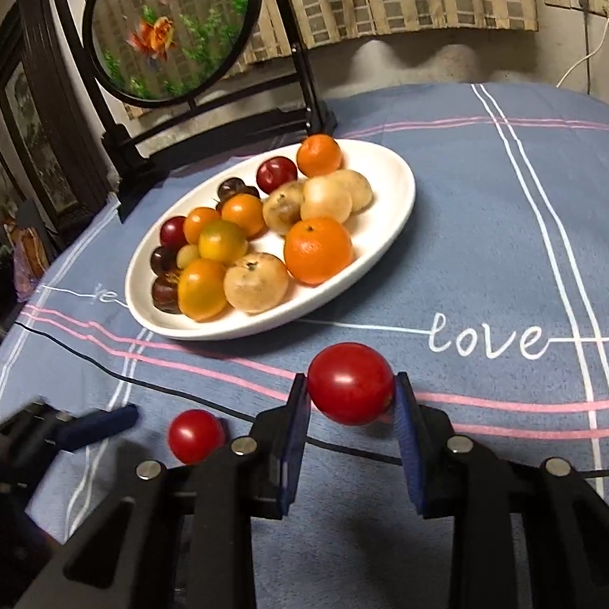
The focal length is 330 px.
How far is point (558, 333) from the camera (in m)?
0.150
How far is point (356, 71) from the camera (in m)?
0.836
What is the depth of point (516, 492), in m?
0.063
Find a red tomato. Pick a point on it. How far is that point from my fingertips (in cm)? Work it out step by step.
Where the fingertips would meet: pixel (356, 390), depth ≈ 12.9 cm
Red tomato: pixel (351, 391), depth ≈ 10.2 cm
Ahead = object depth − fingertip depth = 10.2 − 12.9 = -2.7 cm
Right of the fingertips ≈ -0.2 cm
Down from the fingertips ≈ -0.7 cm
Total distance = √(ahead² + right² + down²) = √((-2.7)² + (-0.2)² + (-0.7)²) = 2.8 cm
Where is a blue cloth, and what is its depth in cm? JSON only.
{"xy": [519, 250], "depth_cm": 19.2}
